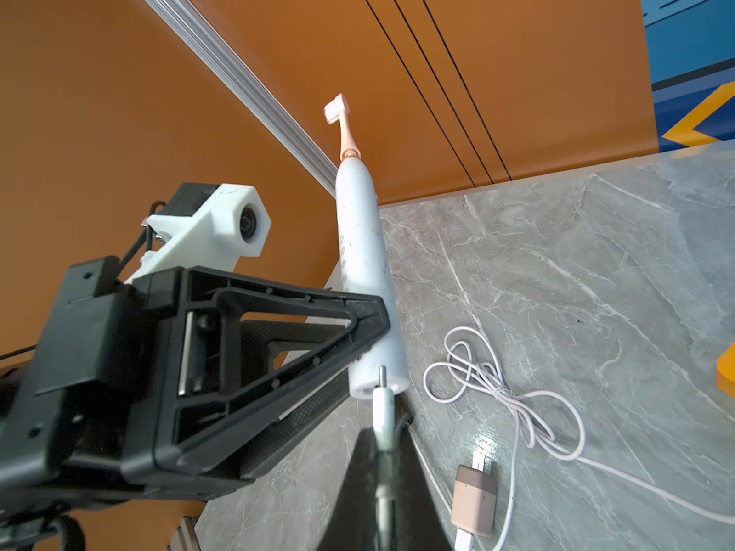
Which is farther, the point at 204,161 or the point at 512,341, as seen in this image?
the point at 204,161

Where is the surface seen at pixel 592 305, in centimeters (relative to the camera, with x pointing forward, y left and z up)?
(33.0, -25.2, -3.1)

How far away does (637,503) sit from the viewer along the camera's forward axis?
0.773ft

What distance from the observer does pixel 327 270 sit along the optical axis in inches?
31.38

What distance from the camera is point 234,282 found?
12.7 cm

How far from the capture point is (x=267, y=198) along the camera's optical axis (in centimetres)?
69.9

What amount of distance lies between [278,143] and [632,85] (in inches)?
25.03

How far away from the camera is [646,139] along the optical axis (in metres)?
0.386

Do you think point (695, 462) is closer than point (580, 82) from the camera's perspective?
Yes

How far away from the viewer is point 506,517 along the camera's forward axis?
26.3cm

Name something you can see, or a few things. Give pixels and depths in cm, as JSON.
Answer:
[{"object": "pink USB adapter", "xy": [475, 496], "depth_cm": 27.9}, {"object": "white charging plug", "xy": [384, 401], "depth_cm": 9.5}, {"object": "electric toothbrush", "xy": [362, 248], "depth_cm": 15.2}]

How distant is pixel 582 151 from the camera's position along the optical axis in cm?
43.9

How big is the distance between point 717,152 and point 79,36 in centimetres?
90.1

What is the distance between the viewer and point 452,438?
1.178 feet

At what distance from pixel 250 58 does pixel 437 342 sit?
23.98 inches

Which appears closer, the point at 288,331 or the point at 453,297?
the point at 288,331

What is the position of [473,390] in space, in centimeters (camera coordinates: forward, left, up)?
(37.1, -13.0, -13.0)

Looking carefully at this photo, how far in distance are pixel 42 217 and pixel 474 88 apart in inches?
26.50
